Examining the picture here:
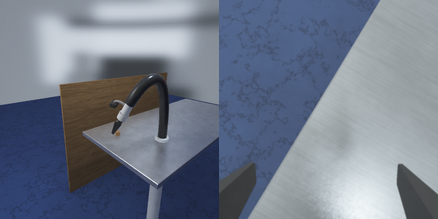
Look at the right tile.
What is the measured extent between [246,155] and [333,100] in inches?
34.89

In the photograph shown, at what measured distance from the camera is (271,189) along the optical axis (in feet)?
0.83

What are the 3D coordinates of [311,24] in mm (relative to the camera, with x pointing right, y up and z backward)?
(-81, 408, -1185)

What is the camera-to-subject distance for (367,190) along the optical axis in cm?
25.3

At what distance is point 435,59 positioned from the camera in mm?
284

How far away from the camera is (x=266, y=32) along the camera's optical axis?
1.17m

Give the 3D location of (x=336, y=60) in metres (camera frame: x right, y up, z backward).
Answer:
(0.038, 0.233, -1.152)

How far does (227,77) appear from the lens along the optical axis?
1.12 meters

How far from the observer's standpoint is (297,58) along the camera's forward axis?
1.15 meters

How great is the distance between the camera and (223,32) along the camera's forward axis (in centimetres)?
116.5

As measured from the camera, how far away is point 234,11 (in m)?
1.19

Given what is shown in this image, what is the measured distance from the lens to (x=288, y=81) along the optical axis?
112.6 cm

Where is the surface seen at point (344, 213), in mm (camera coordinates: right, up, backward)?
(16, -107, -248)
